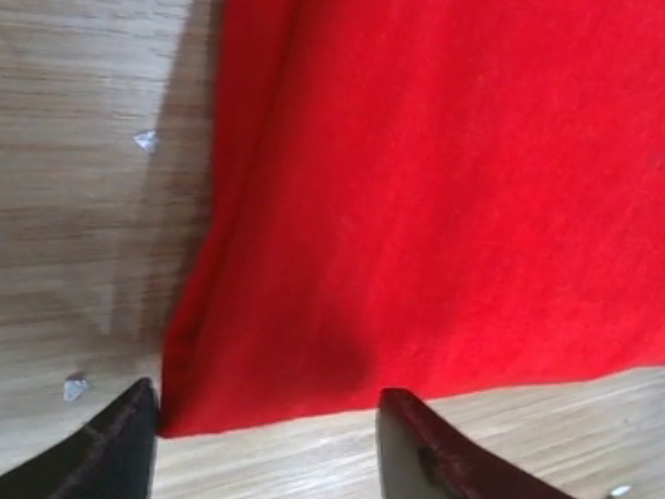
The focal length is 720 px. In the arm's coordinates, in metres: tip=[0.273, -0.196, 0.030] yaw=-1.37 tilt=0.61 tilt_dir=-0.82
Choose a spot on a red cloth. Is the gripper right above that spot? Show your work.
Red cloth: pixel (543, 137)
Going straight down, the gripper lands at: (265, 390)
Gap right in the image ~ 0.072 m
Gap up in the image ~ 0.043 m
Image right, in the arm's axes = (cos(yaw), sin(yaw)) = (cos(-1.37), sin(-1.37)) = (0.199, -0.980)
Image up, in the arm's axes = (-sin(yaw), cos(yaw)) = (0.980, 0.199)
Move = gap right * image right + gap up * image up = 0.072 * (0.199, -0.980) + 0.043 * (0.980, 0.199) = (0.056, -0.062) m
Goal = tip + move = (0.273, -0.196) + (0.056, -0.062) = (0.329, -0.258) m
Distance to move = sqrt(0.056**2 + (-0.062)**2) = 0.084 m
Lined up (within 0.02 m)? 0.084 >= 0.02, so no
